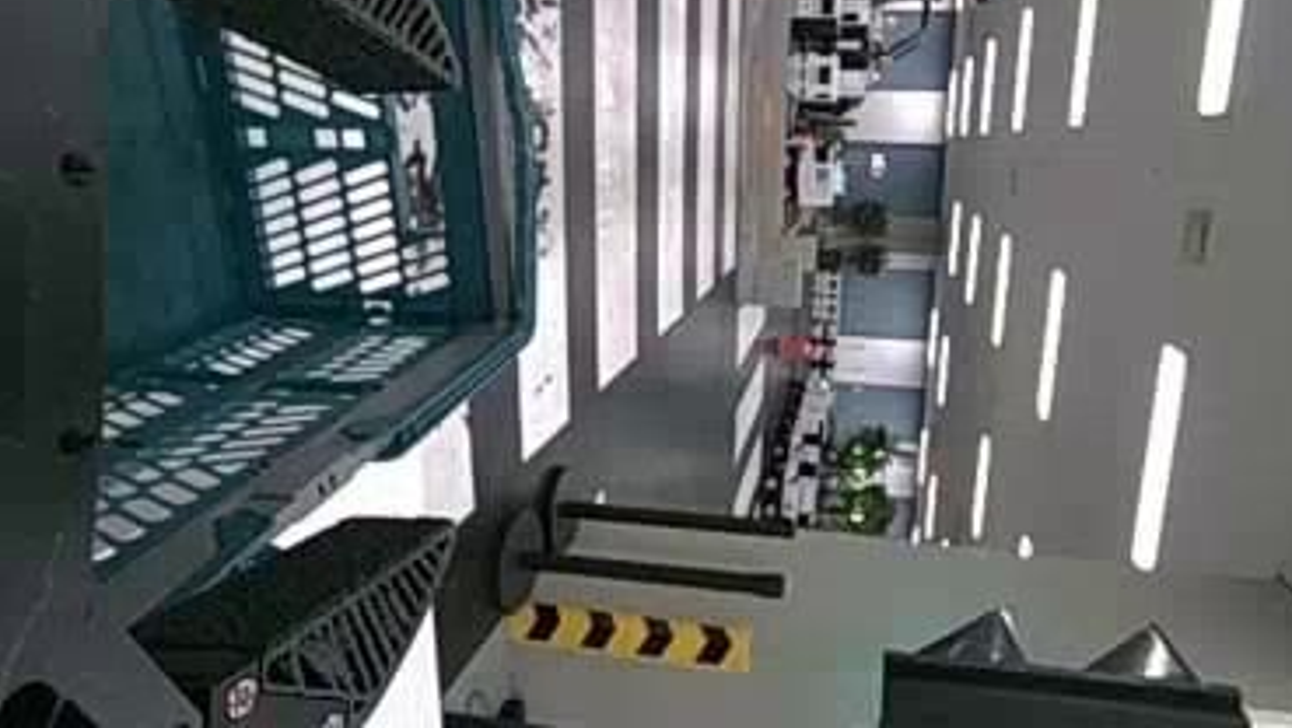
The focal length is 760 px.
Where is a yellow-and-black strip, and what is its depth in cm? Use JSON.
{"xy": [691, 645], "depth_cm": 236.3}
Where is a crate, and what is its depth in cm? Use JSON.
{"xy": [309, 274], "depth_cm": 38.9}
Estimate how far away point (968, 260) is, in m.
10.919
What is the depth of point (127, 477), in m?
0.242
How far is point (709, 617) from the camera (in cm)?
248.8
